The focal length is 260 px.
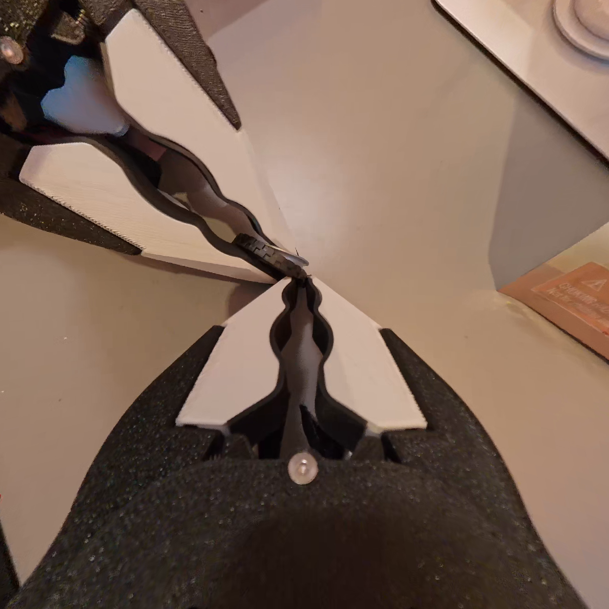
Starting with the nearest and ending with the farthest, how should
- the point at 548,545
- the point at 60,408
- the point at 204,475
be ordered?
the point at 204,475, the point at 548,545, the point at 60,408

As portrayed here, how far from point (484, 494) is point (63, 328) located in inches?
8.56

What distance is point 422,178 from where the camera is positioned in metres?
0.169

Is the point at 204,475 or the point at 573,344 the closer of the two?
the point at 204,475

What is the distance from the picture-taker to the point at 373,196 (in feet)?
0.552

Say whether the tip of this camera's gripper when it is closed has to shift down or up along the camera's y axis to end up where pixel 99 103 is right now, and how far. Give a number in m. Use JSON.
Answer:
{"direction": "up", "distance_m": 0.061}

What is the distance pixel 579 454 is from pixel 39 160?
0.269 meters

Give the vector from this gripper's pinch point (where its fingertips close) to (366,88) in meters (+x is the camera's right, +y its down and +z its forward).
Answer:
(0.044, -0.141, 0.032)

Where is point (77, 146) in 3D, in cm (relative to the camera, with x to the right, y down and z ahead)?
(-7.6, -5.3, 8.5)

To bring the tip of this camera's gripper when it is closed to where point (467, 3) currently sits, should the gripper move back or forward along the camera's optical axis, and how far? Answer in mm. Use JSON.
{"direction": "forward", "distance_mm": 37}

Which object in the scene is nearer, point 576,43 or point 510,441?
point 510,441

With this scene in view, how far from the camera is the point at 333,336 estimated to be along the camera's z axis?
9.2 cm

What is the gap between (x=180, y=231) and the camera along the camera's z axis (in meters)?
0.106

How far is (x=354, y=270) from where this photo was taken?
0.524ft

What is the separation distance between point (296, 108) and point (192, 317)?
6.45 inches

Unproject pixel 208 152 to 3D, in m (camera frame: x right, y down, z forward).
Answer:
(-0.037, -0.059, 0.098)

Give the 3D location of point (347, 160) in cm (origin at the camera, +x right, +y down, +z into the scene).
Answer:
(2.9, -9.8, 17.4)

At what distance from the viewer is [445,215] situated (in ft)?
0.537

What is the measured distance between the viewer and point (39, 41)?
2.89 inches

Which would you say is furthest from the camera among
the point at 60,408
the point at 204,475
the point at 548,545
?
the point at 60,408

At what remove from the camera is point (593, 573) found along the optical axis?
0.124 metres

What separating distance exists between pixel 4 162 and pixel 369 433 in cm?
13.8

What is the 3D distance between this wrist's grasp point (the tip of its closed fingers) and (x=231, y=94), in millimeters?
154

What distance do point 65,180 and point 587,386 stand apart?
0.259 m

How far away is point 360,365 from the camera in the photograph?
0.262ft
